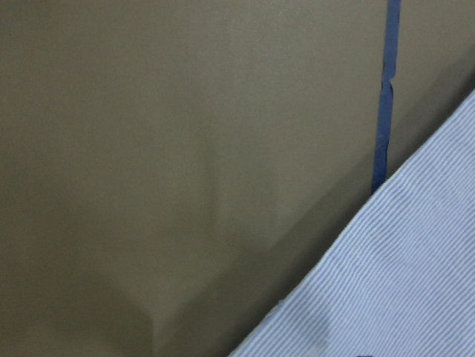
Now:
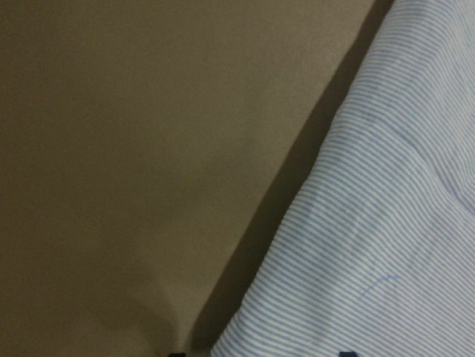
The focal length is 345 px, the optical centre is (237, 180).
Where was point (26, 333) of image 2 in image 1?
out of view
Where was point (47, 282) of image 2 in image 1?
out of view
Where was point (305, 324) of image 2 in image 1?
out of view
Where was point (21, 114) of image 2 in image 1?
out of view
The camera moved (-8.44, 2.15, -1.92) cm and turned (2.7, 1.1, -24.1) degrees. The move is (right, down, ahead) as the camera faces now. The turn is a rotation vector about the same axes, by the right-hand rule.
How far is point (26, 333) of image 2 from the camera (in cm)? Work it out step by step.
Match in image 1: out of view, so can't triangulate
Estimated depth ≈ 12.9 cm
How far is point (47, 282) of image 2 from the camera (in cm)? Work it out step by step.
Match in image 1: out of view, so can't triangulate
Estimated depth ≈ 13.1 cm
